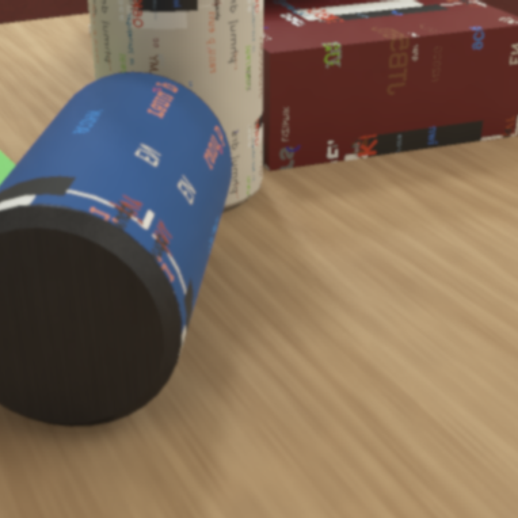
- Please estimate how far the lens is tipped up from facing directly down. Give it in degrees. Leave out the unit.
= 63
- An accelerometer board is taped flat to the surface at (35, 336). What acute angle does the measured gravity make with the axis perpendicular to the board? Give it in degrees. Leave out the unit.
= 90
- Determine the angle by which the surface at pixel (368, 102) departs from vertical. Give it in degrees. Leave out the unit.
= 0
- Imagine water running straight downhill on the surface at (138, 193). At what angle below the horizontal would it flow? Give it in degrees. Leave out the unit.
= 34
